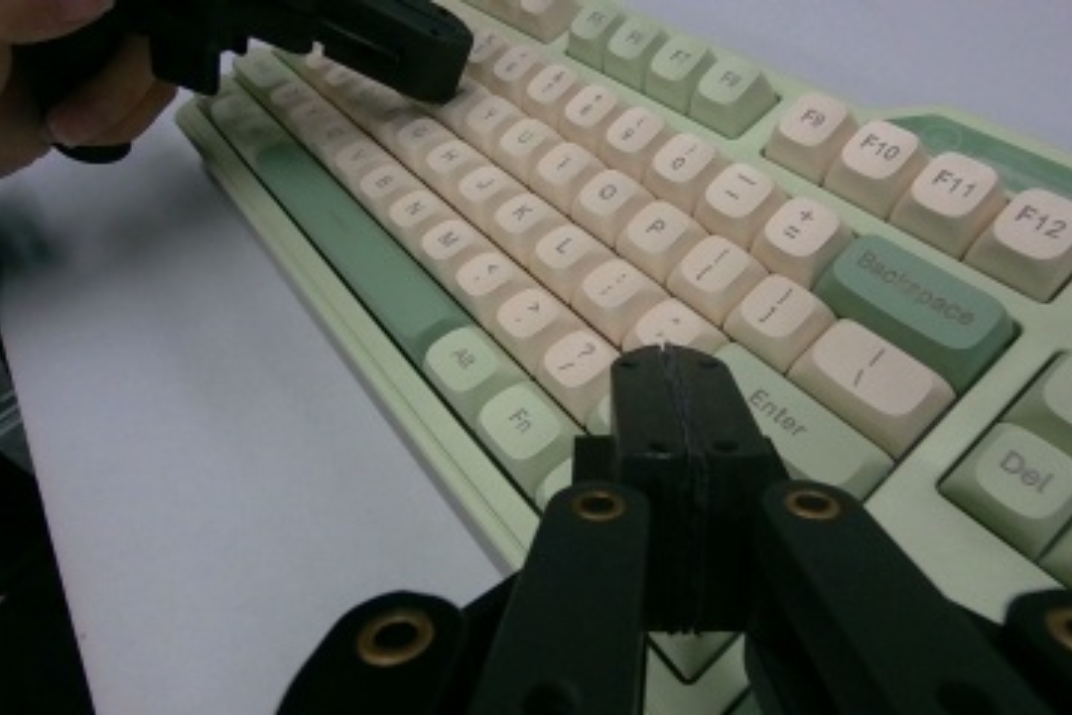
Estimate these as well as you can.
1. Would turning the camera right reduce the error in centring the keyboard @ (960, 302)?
Yes.
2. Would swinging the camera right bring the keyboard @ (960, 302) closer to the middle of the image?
Yes.
